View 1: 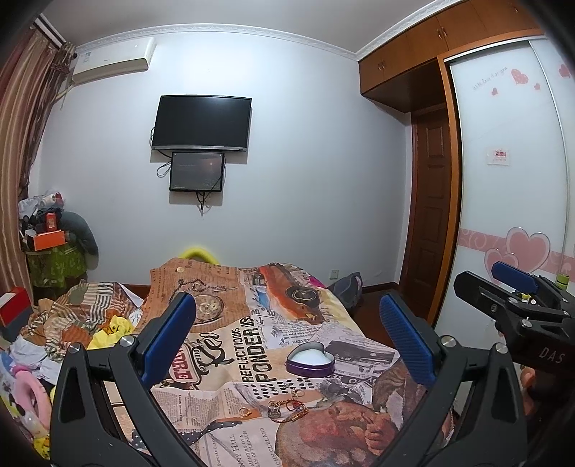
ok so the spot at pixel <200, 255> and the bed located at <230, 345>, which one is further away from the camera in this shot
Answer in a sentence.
The more distant is the spot at pixel <200, 255>.
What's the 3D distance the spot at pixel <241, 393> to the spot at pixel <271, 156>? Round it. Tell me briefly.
About 1.6 m, straight-line.
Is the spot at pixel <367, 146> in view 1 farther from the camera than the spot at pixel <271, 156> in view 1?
yes
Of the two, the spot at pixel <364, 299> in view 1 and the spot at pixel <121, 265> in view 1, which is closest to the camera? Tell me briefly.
Should be the spot at pixel <121, 265> in view 1.
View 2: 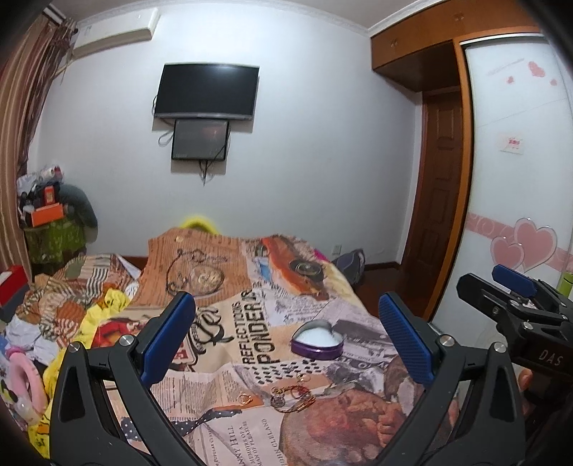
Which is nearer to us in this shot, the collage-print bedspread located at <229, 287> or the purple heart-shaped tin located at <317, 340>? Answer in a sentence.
The closer one is the purple heart-shaped tin.
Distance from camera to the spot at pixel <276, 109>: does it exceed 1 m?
yes
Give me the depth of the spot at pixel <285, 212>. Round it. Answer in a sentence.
The camera is 1.8 m from the spot at pixel <285, 212>.
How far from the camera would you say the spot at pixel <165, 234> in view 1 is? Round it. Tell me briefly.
1.5 m.
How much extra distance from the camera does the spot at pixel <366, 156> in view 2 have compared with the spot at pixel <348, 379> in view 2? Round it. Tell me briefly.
1.5 m more distance.
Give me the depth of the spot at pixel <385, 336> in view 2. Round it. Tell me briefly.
Approximately 0.4 m.
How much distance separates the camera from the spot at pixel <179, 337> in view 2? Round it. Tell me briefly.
Roughly 0.1 m from the viewpoint.
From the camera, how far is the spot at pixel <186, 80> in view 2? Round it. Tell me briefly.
Estimated at 1.2 m.
